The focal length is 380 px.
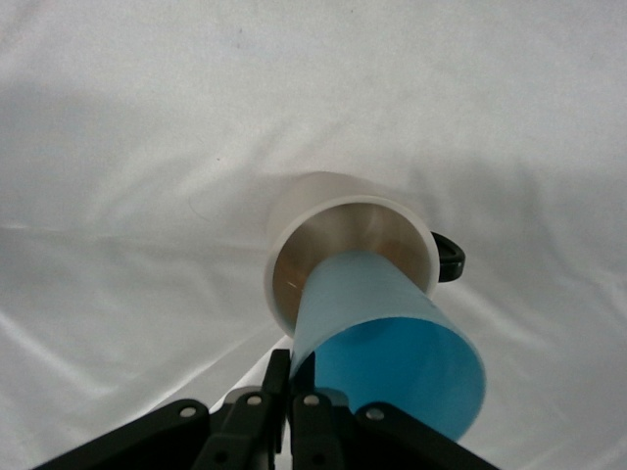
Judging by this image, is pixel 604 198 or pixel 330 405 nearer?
pixel 330 405

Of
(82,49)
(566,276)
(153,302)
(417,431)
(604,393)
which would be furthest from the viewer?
(604,393)

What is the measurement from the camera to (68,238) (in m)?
0.255

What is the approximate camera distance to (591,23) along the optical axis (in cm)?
25.7

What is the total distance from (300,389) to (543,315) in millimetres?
295

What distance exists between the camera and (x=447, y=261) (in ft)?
0.803

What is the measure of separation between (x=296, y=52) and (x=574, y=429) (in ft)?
1.496

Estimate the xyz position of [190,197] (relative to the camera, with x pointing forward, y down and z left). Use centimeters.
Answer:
(25.8, -2.9, 8.6)

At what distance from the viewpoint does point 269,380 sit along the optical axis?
134mm

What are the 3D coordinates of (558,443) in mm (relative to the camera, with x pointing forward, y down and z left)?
(401, 217, -258)

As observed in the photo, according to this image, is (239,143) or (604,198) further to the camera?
(604,198)

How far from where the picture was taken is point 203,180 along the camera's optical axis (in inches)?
10.05

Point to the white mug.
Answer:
(338, 230)

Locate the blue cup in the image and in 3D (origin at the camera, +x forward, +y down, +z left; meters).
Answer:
(387, 343), at (0.210, 0.058, -0.039)

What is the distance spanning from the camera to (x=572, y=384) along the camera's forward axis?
0.373 meters

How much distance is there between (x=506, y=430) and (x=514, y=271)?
182 millimetres

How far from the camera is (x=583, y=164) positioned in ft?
0.958

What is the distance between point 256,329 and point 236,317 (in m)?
0.019

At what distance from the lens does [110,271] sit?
26.7 cm
